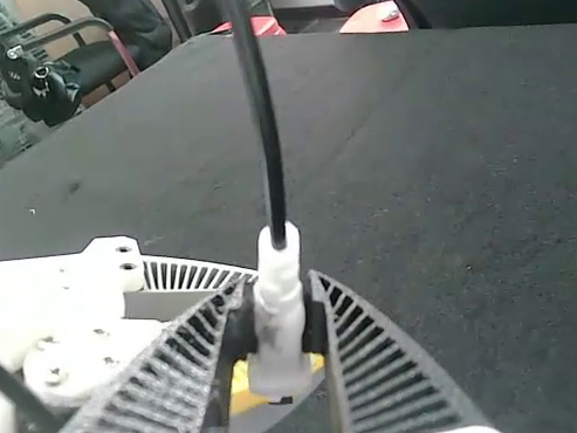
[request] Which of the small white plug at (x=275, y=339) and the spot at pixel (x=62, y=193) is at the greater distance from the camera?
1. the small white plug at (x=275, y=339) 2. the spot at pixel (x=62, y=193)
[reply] 2
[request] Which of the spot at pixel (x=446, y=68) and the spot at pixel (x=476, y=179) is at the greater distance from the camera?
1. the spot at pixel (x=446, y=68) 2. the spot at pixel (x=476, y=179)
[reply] 1
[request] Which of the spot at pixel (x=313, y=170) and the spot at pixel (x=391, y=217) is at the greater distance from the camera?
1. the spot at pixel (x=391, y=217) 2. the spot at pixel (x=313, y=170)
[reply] 2
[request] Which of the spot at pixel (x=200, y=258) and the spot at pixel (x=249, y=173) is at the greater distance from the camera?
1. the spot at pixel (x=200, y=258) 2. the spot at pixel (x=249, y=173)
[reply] 2
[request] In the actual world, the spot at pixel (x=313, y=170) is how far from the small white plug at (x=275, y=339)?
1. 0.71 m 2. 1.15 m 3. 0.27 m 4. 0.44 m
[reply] 3
